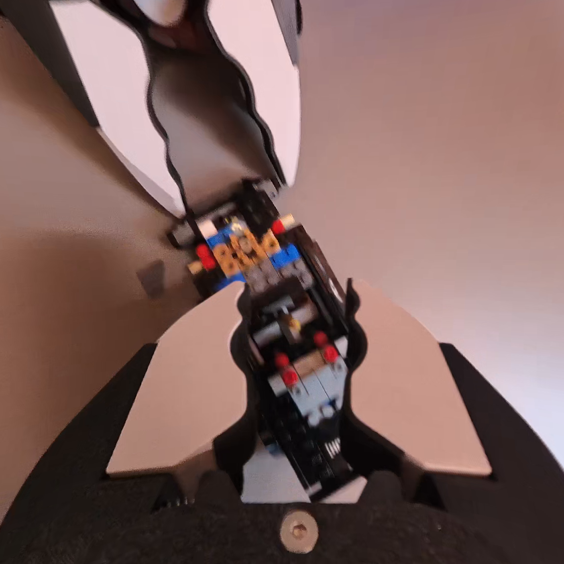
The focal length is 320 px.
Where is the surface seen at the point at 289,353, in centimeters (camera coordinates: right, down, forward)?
(0.5, 3.8, 16.4)

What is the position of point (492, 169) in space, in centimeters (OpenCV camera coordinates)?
(13.5, -7.1, 20.4)

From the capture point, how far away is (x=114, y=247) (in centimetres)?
19.5

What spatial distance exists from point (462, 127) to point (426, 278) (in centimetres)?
10.1

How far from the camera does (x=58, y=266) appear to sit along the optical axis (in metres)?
0.193

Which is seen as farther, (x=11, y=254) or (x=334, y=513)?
(x=11, y=254)

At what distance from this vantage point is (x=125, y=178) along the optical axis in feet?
0.659

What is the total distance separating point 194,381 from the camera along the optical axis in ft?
0.263

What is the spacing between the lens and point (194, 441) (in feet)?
0.214

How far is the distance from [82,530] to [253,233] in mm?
141

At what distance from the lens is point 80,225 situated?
0.196 m

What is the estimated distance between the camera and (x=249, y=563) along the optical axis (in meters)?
0.044

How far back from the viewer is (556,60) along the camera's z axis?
21.5 centimetres

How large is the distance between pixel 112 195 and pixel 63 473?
0.173 metres

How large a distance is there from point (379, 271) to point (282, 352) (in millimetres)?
79

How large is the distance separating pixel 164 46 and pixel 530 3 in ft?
0.790

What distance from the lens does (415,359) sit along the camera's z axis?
84 mm

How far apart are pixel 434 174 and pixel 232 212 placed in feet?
0.421

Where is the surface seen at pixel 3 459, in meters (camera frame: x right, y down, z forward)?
(-0.149, 0.096, 0.176)
